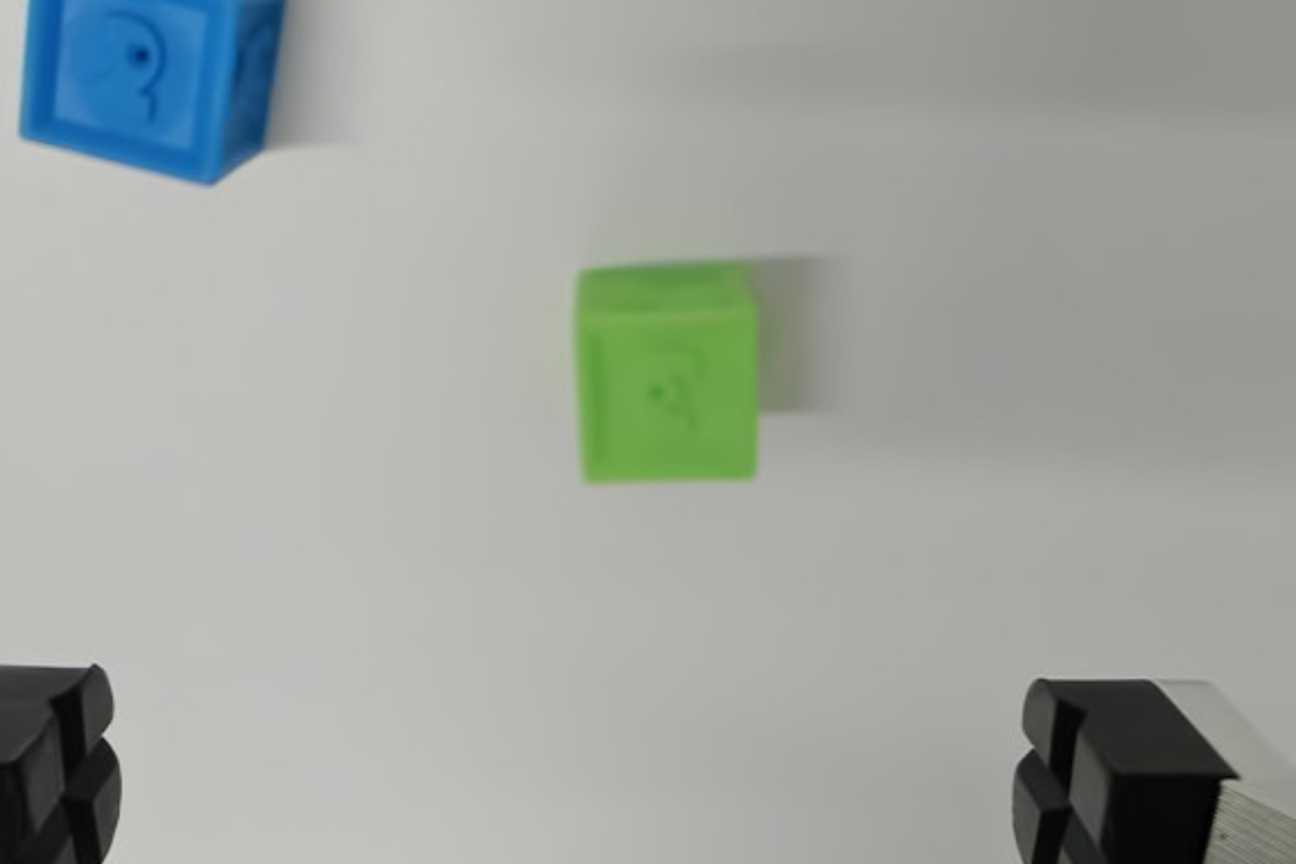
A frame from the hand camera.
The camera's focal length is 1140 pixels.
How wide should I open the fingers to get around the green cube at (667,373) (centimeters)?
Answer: 5.3 centimeters
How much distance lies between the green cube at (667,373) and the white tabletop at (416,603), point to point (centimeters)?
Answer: 14.8 centimeters
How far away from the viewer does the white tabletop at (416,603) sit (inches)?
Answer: 16.6 inches
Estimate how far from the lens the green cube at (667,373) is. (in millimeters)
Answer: 336 millimeters
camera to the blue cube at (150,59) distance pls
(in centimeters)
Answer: 30.9 centimeters
